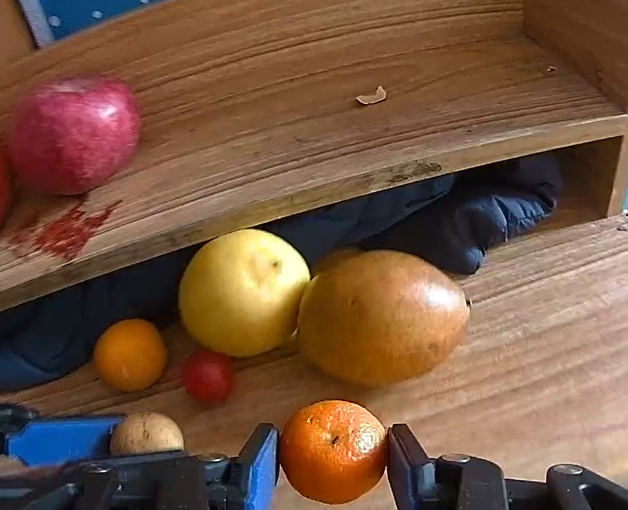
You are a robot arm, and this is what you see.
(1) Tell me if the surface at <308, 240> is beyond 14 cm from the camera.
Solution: Yep
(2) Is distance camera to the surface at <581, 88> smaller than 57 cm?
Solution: Yep
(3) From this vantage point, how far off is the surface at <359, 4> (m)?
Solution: It's roughly 0.265 m from the lens.
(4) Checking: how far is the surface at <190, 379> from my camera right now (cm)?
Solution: Approximately 21.7 cm.
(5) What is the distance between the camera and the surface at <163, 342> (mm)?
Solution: It's about 232 mm away.
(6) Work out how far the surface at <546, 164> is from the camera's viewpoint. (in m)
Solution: The depth is 0.243 m.
